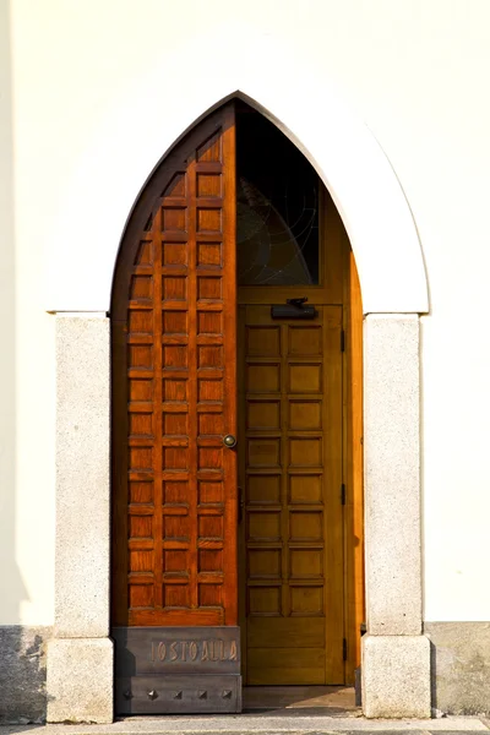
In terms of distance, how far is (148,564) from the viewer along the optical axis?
7.01 m

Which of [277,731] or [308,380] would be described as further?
[308,380]

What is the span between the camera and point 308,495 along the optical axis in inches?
314

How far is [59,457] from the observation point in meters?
6.89

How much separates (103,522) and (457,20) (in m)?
3.50

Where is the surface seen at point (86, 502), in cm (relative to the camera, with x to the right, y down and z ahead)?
(-89, 76, 688)

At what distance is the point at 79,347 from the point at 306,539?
6.87 ft

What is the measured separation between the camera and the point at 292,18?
7.00 meters

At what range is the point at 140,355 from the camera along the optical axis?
278 inches

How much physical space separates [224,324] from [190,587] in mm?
1519

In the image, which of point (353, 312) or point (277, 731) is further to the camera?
point (353, 312)

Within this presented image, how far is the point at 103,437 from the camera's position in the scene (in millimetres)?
6910

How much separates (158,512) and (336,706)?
1.62m

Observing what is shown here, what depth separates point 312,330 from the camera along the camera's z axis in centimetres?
801

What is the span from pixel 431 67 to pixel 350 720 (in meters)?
3.74

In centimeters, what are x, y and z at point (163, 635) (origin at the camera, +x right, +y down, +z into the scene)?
(-46, 152, 696)

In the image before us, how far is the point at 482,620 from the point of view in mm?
6977

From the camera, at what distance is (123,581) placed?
700 centimetres

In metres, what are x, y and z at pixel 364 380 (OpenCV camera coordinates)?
(0.69, 0.07, 7.08)

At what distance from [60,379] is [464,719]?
2.97 m
